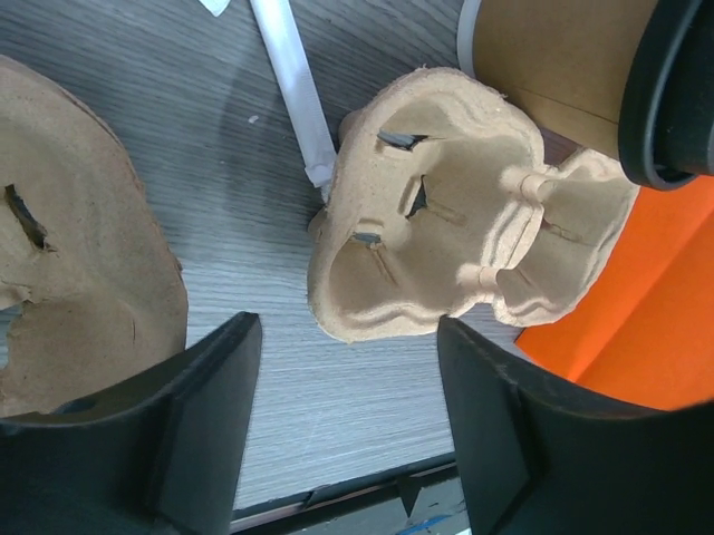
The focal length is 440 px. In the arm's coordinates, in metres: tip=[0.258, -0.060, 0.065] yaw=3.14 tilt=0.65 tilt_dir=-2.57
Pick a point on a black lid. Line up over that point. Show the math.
Black lid: at (665, 136)
Spot straight below the gripper: (332, 308)
Error right in the image ≈ 0.083 m
Error up in the image ≈ 0.061 m
Image right, in the arm's axes = (cos(yaw), sin(yaw)) = (cos(3.14), sin(3.14)) = (-1.000, 0.002)
Image up, in the arm's axes = (-sin(yaw), cos(yaw)) = (-0.002, -1.000)
Move = error right × image right + error up × image up = 0.083 × (-1.000, 0.002) + 0.061 × (-0.002, -1.000) = (-0.083, -0.061) m
Target = tip + move = (0.258, -0.060) + (-0.083, -0.061) = (0.175, -0.121) m
Distance to move = √((-0.083)² + (-0.061)²) = 0.103 m
Already lined up (within 0.02 m)? 0.103 ≥ 0.02, so no
